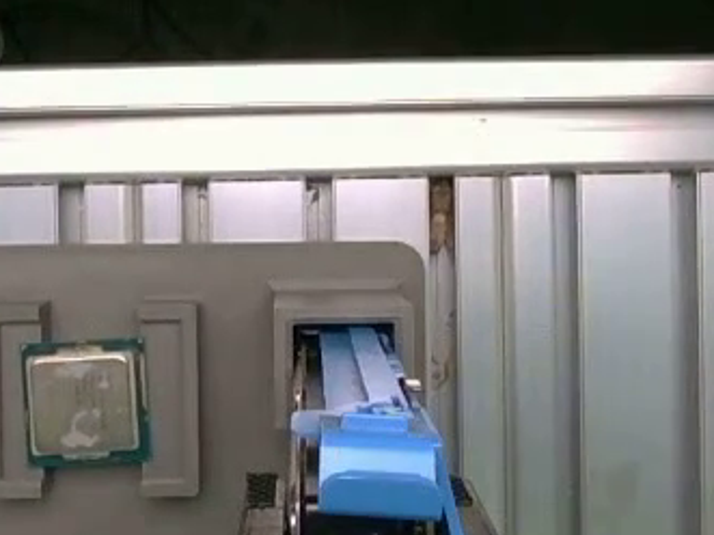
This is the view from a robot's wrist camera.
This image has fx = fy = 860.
A puck slides from the processor chip at (85, 387) horizontally toward the left border of the image. Will it go over the image's central vertical line?
no

Moving sideways, through which edge could the processor chip at (85, 387) leave the frame only after the longer trip: right or left?
right

Is more or less of the grey parts holder at (214, 311) found on the photo's left half than on its right half?
more

